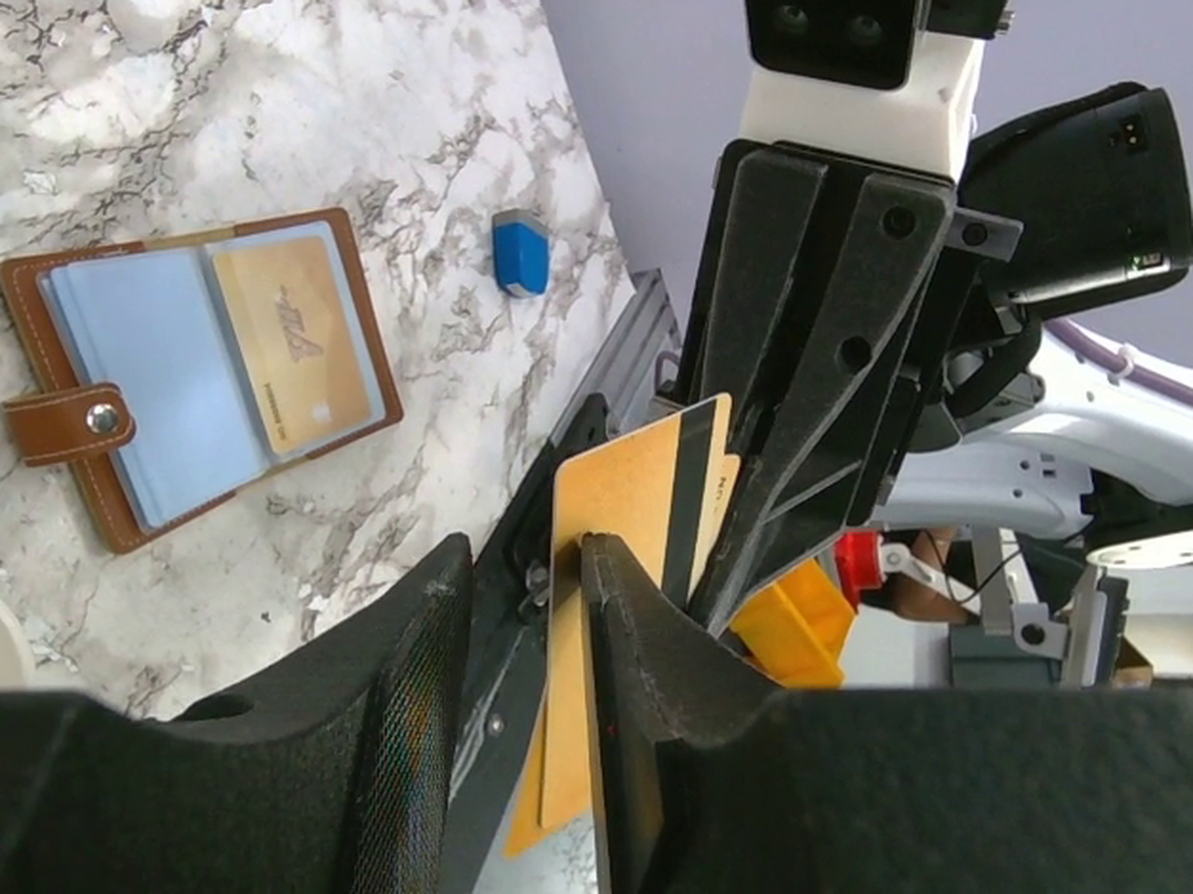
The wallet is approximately 0.101 m in width.
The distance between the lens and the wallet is 0.321 m.
